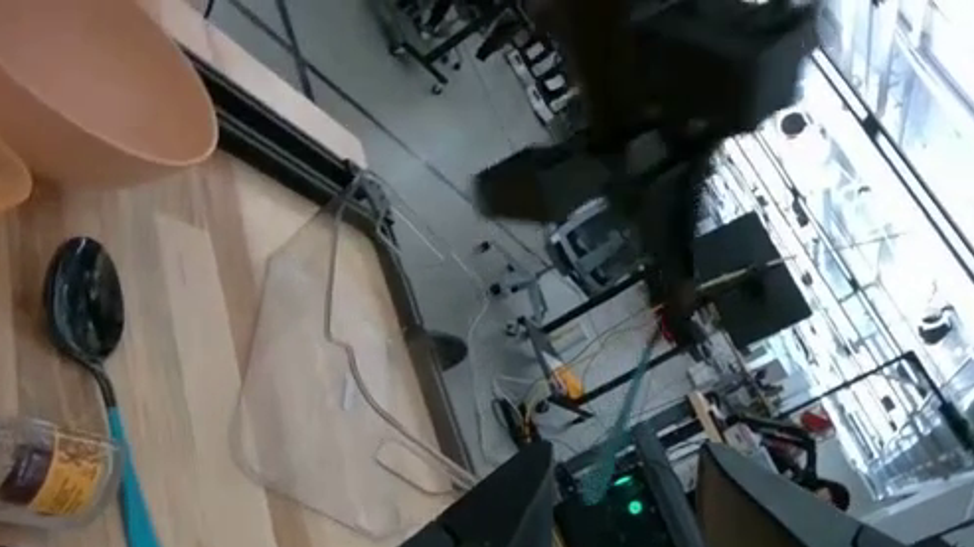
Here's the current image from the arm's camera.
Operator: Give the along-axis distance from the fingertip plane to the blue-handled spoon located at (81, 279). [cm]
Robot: About 22.3 cm along the axis.
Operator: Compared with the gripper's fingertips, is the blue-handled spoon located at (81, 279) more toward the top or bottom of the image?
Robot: The blue-handled spoon located at (81, 279) is closer to the top edge than the gripper's fingertips.
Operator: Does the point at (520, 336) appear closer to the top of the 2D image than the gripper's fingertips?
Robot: Yes.
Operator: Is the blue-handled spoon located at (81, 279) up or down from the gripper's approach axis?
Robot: Shift down.
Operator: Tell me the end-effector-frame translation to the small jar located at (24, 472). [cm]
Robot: You'd move 22.3 cm to the left, 7.3 cm down and 12.1 cm forward.
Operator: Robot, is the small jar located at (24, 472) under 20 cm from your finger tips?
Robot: No
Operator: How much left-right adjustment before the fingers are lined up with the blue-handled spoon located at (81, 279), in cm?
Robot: Around 25.9 cm to the left.
